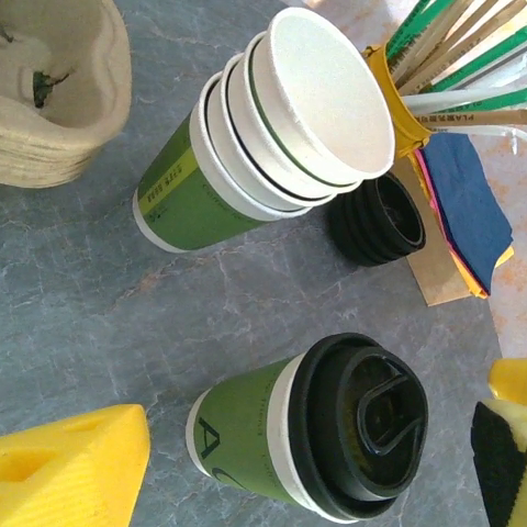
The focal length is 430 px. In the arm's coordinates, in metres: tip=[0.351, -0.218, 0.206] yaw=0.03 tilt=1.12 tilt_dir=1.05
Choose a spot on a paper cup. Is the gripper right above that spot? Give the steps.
Paper cup: at (321, 101)
Going straight down, the gripper lands at: (34, 445)
Offset right in the image ≈ 0.053 m
Offset up in the image ≈ 0.158 m
Image right, in the arm's axes = (cos(yaw), sin(yaw)) = (cos(0.03), sin(0.03)) = (1.000, 0.030)
Image up, in the arm's axes = (-sin(yaw), cos(yaw)) = (-0.030, 1.000)
Move = offset right * image right + offset up * image up = 0.053 * (1.000, 0.030) + 0.158 * (-0.030, 1.000) = (0.048, 0.160) m
Target = tip + move = (0.351, -0.218) + (0.048, 0.160) = (0.399, -0.058) m
Distance to move = sqrt(0.048^2 + 0.160^2) = 0.167 m
Lined up (within 0.02 m)? 0.167 >= 0.02, so no
